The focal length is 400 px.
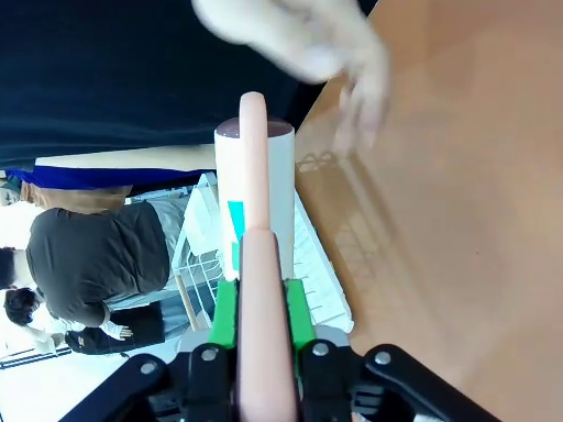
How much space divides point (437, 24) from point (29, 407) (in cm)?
404.3

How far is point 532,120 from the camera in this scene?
0.973 feet

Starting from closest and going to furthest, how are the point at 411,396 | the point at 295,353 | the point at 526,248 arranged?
the point at 411,396 → the point at 295,353 → the point at 526,248

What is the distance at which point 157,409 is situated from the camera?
97mm

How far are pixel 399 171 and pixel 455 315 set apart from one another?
180 mm

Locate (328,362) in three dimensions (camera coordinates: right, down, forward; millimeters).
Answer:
(13, 43, 108)

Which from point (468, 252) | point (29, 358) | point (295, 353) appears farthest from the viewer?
point (29, 358)

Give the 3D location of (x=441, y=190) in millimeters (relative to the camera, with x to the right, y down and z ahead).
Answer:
(173, -22, 407)

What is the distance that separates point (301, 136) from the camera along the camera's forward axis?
24.39 inches

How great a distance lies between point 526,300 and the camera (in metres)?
0.330

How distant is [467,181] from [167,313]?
8.549 ft

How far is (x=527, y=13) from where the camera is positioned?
10.70 inches

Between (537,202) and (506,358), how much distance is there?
0.560ft

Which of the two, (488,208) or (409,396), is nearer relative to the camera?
(409,396)

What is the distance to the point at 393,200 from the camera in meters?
0.474

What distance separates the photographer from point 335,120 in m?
0.538

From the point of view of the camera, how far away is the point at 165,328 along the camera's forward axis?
2.672 meters

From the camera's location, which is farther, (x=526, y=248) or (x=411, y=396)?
(x=526, y=248)

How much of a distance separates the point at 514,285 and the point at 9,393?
4015mm

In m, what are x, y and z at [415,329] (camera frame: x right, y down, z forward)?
(0.171, 0.151, 0.474)

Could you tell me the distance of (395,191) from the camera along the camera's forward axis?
0.467 m
